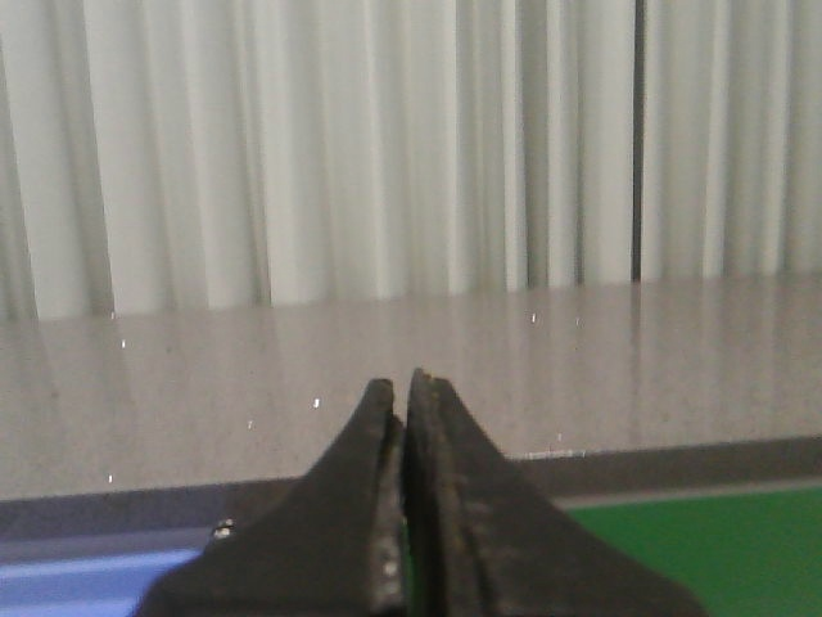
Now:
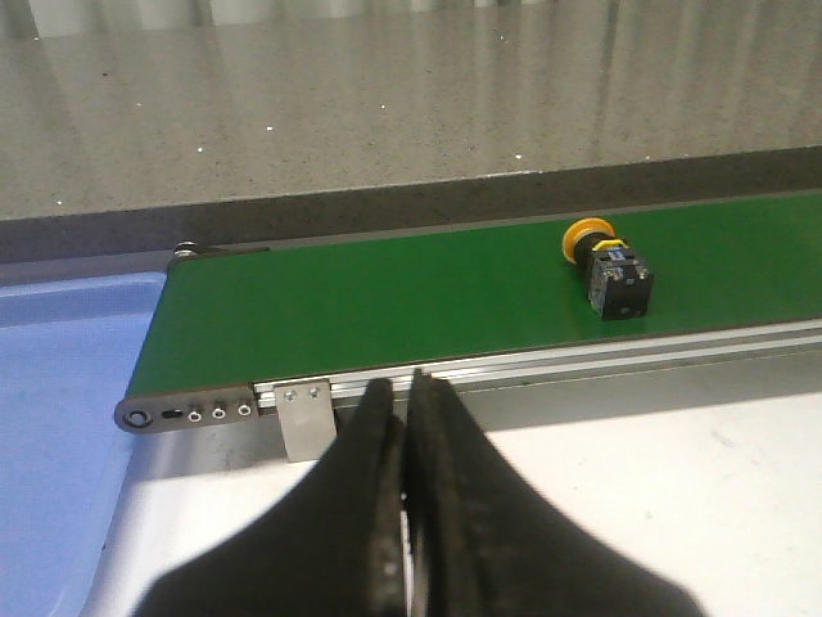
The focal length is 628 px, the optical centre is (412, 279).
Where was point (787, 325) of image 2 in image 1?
out of view
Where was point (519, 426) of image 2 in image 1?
out of view
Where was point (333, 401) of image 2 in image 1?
out of view
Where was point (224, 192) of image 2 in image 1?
[269, 468]
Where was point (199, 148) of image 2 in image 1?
[249, 423]
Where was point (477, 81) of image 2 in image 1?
[513, 359]
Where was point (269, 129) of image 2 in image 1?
[316, 404]
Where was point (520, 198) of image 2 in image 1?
[565, 480]
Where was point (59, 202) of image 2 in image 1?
[110, 477]
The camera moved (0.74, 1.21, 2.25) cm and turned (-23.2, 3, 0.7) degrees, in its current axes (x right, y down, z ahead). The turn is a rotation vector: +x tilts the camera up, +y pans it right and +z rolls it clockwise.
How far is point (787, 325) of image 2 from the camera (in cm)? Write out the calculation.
Same point in image 1: out of view, so can't triangulate
Depth ≈ 40.1 cm
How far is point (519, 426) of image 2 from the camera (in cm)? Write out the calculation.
Same point in image 1: out of view, so can't triangulate
Depth ≈ 43.2 cm
